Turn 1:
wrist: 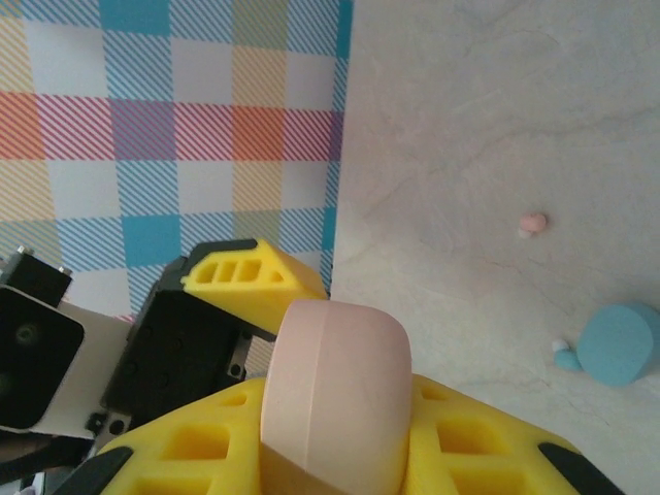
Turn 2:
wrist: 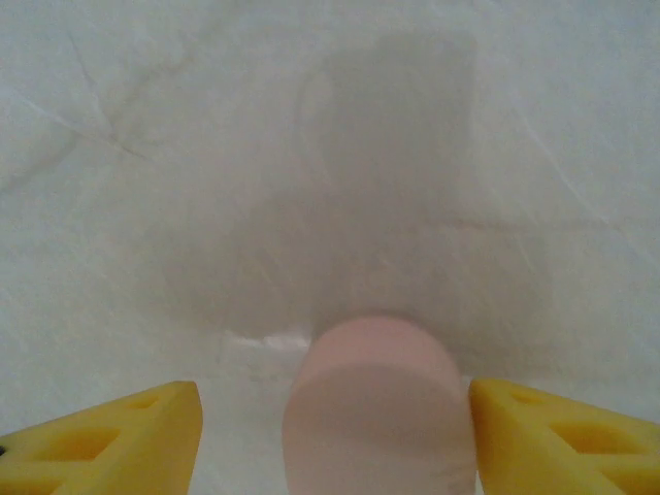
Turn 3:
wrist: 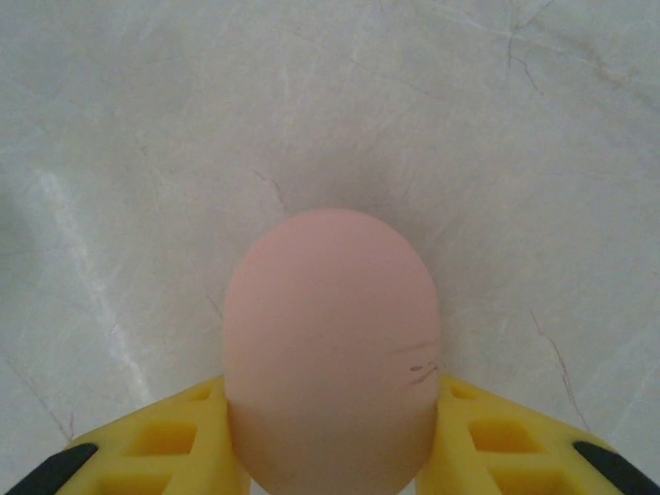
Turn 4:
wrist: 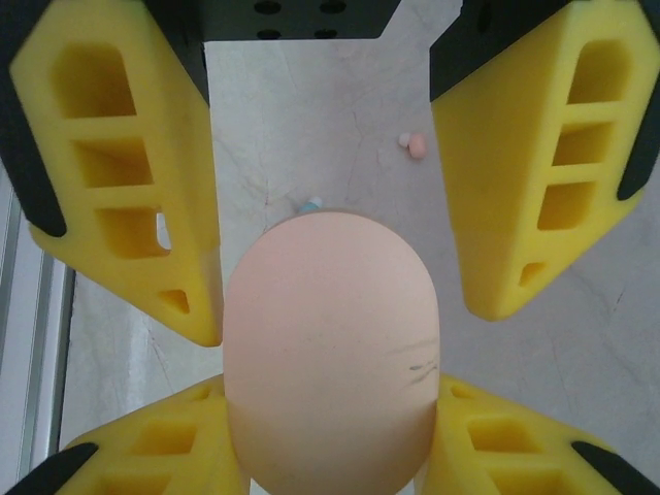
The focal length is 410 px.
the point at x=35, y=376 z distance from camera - 30cm
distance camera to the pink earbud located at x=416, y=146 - 35cm
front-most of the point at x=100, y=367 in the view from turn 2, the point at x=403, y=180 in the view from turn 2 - the point at x=403, y=180 in the view from turn 2
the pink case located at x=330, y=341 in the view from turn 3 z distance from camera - 7cm
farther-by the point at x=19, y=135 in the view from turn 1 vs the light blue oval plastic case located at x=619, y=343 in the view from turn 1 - 28cm
